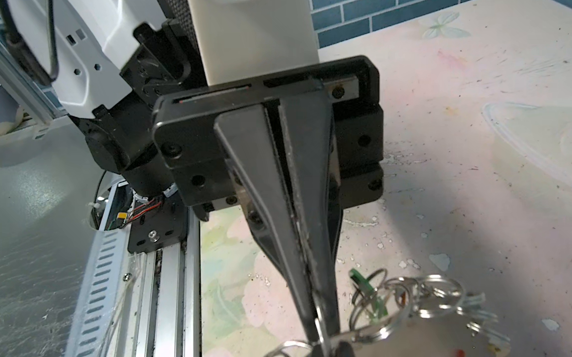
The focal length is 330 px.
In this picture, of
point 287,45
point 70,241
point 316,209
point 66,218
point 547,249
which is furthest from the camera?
point 66,218

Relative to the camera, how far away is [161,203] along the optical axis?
46.5cm

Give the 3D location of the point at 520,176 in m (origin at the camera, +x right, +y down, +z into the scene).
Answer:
(0.274, -0.003, 0.360)

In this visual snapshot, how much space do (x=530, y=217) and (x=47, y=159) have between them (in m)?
0.728

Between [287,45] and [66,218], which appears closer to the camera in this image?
[287,45]

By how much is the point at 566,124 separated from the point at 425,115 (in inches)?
6.93

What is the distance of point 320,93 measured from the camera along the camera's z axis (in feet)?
0.418

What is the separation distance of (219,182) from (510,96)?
0.477 meters

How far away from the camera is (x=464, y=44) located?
556 mm

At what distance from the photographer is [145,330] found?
0.369m

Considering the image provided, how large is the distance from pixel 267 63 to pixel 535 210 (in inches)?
13.48

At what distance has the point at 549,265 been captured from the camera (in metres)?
0.291

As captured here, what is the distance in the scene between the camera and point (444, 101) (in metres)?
0.473

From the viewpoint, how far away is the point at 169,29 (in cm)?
21.7

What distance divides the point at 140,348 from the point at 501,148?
1.501 feet

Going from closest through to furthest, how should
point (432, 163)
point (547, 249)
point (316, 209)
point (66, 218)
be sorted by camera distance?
point (316, 209) < point (547, 249) < point (432, 163) < point (66, 218)

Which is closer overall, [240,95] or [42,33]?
[240,95]

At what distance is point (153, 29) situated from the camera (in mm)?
222

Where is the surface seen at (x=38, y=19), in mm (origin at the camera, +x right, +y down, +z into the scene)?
(-198, -122, 298)

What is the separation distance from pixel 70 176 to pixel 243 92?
1.803 ft

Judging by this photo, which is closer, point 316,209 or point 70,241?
point 316,209

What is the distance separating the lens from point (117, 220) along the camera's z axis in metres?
0.485

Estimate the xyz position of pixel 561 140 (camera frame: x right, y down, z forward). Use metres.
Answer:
(0.342, -0.044, 0.375)
